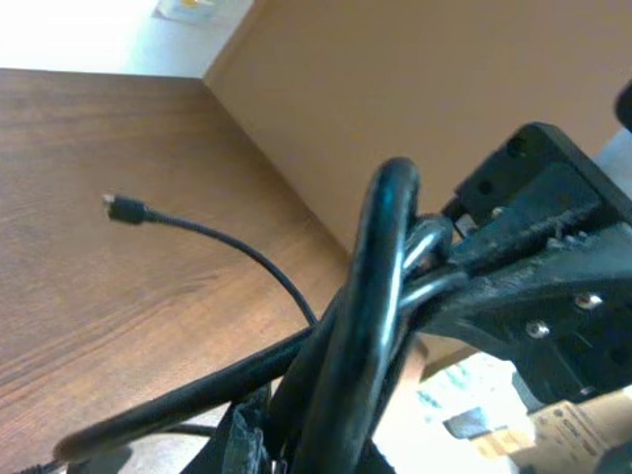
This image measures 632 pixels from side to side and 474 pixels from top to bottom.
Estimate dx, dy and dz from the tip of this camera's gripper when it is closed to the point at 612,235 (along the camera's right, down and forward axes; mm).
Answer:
(101, -34, 47)

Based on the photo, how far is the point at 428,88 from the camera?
0.810 m

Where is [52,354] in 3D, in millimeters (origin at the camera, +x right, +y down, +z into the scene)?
(-261, 116, 410)

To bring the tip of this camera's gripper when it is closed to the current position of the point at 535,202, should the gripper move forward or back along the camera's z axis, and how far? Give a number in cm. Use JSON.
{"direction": "forward", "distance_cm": 5.3}

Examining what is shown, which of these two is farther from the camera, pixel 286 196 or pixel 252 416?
pixel 286 196

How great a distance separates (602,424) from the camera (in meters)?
2.459

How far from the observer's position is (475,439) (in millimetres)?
2427

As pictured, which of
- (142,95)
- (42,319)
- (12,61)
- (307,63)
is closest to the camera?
(42,319)

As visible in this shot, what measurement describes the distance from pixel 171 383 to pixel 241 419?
1.505 ft

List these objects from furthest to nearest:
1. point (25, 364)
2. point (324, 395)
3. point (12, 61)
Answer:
point (12, 61)
point (25, 364)
point (324, 395)

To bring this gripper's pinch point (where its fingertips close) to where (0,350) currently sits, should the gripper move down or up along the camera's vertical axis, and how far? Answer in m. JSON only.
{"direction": "down", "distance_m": 0.072}

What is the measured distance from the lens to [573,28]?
0.699 metres

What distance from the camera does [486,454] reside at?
7.954 feet

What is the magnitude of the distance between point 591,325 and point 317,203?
31.54 inches

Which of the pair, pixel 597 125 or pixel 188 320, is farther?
pixel 597 125

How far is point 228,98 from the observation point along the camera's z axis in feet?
3.210

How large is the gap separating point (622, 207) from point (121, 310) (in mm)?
487

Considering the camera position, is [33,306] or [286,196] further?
[286,196]

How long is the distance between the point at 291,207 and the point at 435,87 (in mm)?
363

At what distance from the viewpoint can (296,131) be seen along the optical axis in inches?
36.82

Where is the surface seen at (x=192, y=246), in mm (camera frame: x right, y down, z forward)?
(-185, 15, 634)

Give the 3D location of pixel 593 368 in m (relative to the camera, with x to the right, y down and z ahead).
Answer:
(0.108, 0.051, 0.170)

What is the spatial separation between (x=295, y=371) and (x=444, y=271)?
57 mm

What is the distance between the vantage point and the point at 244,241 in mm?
724

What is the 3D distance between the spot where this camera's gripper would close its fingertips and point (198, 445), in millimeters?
428

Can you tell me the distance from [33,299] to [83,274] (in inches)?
2.48

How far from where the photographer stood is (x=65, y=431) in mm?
378
